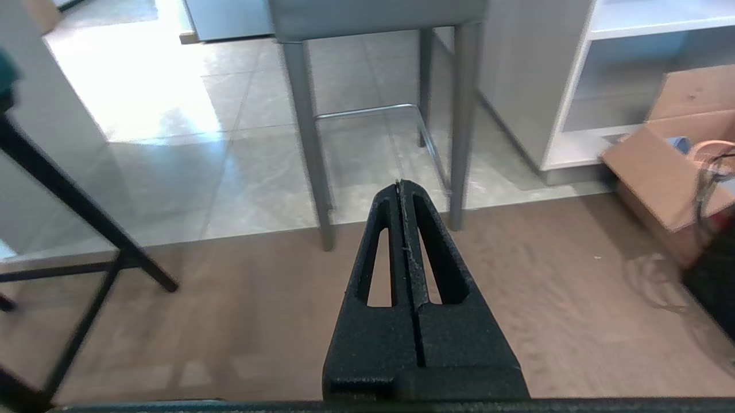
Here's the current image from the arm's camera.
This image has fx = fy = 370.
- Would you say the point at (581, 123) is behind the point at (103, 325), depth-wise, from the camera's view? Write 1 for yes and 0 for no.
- 1
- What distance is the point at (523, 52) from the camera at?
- 1.105 m
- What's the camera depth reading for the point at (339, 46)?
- 2.223 m
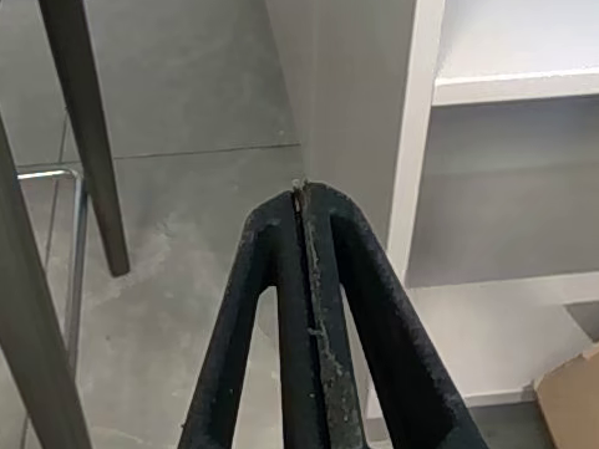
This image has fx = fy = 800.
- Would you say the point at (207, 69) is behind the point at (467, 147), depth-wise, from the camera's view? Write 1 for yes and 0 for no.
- 1
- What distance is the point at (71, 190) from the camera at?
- 1.249 m
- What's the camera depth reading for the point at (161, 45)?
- 1.604 m
